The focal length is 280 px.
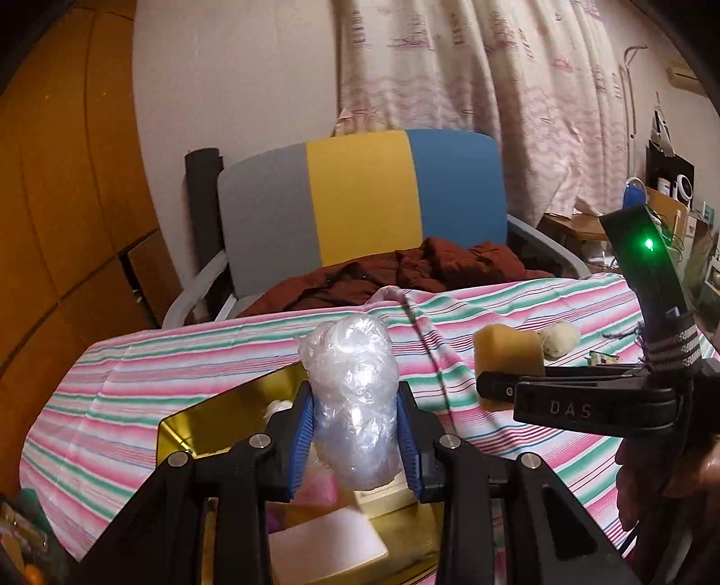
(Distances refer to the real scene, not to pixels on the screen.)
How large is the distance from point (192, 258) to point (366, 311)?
47.98 inches

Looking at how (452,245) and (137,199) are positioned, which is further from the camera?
(137,199)

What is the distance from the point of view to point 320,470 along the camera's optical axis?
230mm

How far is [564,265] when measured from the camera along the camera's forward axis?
647 mm

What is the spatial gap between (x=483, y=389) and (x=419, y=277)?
638 millimetres

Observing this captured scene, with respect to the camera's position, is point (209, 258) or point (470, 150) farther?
point (209, 258)

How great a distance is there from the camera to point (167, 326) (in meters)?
0.63

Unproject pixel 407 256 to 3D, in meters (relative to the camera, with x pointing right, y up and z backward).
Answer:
(0.172, 0.187, -0.874)

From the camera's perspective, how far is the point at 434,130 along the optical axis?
0.86 metres

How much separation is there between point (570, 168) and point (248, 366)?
139.7 centimetres

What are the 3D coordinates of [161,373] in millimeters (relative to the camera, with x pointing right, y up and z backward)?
(-364, -112, -424)

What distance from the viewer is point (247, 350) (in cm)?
45.1

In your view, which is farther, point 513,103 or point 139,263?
point 139,263

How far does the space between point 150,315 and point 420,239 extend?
1.23 m

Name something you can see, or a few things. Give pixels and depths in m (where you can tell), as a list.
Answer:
- sponge [506, 351]: 0.177 m
- brown garment [405, 275]: 0.803 m
- gold tray [225, 412]: 0.316 m
- crumpled clear plastic bag [353, 392]

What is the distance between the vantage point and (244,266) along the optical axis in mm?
1007

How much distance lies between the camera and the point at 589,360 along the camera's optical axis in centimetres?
31.9

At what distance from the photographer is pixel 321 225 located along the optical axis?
0.94 meters
